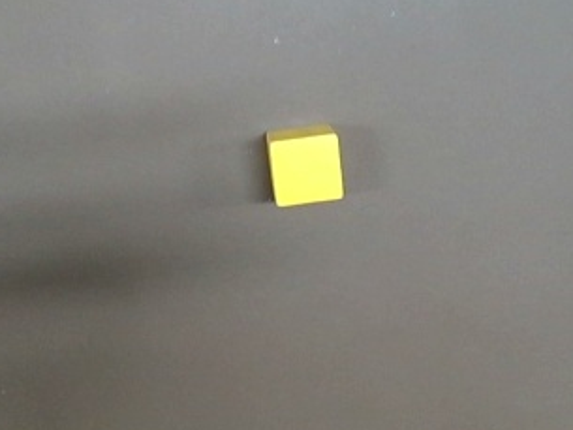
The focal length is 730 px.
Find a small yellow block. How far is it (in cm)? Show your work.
Location: (305, 154)
Endpoints: (300, 129), (310, 201)
Size in the image = √((310 − 300)² + (201 − 129)²) = 73 px
Actual size ≈ 5.5 cm
Depth = focal length × actual size ÷ size in the image = 730 × 5.5 ÷ 73 = 55.0 cm
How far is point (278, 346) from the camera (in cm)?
62.7
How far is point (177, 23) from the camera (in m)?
0.545
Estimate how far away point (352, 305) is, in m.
0.616
